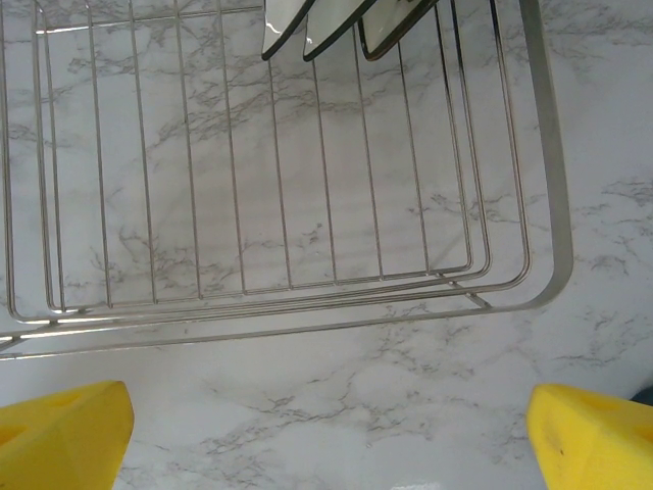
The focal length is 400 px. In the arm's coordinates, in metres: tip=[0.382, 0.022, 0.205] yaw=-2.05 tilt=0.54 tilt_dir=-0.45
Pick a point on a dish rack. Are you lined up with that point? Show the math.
Dish rack: pixel (194, 181)
Where the gripper would land: (334, 330)
Error right in the image: about -0.103 m
Error up in the image: about 0.108 m
Image right, in the arm's axes = (cos(yaw), sin(yaw)) = (cos(-2.05), sin(-2.05)) = (-0.461, -0.887)
Image up, in the arm's axes = (-sin(yaw), cos(yaw)) = (0.887, -0.461)
Move = error right * image right + error up * image up = -0.103 * (-0.461, -0.887) + 0.108 * (0.887, -0.461) = (0.143, 0.042) m
New position = tip + move = (0.382, 0.022) + (0.143, 0.042) = (0.525, 0.064) m
Distance to move = sqrt(0.143^2 + 0.042^2) = 0.149 m
Lined up (within 0.02 m)? 0.149 >= 0.02, so no
